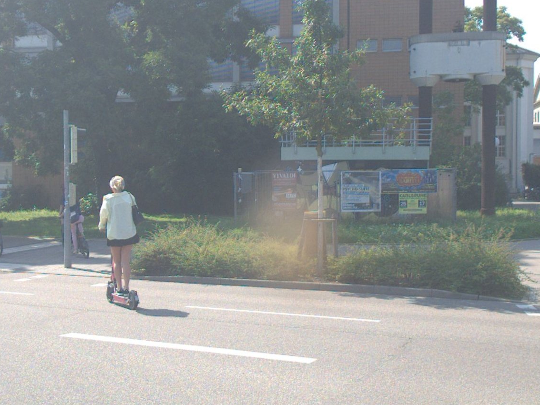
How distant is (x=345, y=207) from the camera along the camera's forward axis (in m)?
24.1

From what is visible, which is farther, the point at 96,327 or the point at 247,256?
the point at 247,256

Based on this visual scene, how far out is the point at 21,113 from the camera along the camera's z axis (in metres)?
25.9

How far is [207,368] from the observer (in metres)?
7.22

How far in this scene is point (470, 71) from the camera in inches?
1192

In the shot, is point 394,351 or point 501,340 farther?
point 501,340

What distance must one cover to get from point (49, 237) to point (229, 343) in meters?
17.6

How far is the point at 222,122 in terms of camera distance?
27473mm

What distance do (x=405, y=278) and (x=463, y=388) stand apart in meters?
7.90

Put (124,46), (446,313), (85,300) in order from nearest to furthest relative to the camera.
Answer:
(446,313) → (85,300) → (124,46)

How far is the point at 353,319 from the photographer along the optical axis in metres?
10.5

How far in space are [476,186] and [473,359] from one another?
28.3 m

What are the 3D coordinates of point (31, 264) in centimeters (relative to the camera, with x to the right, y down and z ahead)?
(-584, 144, 1847)

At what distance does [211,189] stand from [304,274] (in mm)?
18241

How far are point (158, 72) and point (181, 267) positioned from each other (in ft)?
40.7

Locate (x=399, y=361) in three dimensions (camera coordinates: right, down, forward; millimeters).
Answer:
(1314, 1539, 7948)

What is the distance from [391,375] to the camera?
7185mm

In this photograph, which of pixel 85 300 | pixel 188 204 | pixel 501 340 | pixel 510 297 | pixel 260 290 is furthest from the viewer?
pixel 188 204

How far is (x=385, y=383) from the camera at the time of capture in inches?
264

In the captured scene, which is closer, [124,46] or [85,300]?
[85,300]

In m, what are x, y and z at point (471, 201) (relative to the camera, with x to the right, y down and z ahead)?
(8.81, -0.03, 34.60)

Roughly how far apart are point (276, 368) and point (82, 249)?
12871 millimetres

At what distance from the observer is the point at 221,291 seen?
1391 cm
